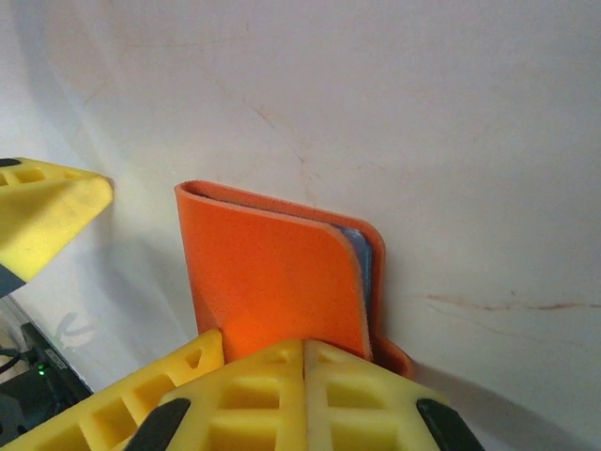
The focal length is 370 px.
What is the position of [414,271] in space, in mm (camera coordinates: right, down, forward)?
(26, 10, 83)

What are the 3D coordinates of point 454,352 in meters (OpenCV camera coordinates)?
(0.035, 0.029, 0.082)

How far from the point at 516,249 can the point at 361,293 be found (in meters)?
0.03

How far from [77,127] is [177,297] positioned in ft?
0.33

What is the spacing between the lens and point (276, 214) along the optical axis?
0.10 meters

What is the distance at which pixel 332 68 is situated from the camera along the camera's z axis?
3.21 inches

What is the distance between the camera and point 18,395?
0.35 m

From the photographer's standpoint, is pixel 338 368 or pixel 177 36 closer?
pixel 338 368

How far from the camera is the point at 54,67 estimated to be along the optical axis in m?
0.18

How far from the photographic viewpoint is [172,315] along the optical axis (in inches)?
6.79

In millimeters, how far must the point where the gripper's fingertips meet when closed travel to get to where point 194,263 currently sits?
49

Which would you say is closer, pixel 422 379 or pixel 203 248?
pixel 422 379

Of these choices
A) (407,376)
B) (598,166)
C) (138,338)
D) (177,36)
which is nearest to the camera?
(598,166)

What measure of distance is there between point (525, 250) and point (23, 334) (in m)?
0.53

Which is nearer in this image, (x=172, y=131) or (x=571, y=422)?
(x=571, y=422)

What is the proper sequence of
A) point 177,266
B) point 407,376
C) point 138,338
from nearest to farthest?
1. point 407,376
2. point 177,266
3. point 138,338

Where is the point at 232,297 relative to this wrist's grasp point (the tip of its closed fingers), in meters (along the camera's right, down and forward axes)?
(-0.022, -0.012, 0.019)

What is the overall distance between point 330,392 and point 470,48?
0.07 metres

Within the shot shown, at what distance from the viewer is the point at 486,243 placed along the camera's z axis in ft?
0.23

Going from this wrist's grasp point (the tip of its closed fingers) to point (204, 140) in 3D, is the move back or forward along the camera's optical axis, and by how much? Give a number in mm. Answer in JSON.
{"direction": "forward", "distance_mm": 25}

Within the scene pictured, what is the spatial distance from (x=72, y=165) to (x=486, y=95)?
20.9cm

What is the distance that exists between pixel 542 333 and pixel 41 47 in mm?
234

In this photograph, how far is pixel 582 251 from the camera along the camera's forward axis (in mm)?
61

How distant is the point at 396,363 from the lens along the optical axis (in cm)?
9.3

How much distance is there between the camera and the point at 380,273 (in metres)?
0.09

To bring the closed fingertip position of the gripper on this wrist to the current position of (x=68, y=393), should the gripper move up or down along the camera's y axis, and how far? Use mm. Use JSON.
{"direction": "down", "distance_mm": 133}

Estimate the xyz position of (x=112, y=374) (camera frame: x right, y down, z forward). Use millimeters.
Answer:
(-138, 110, 271)
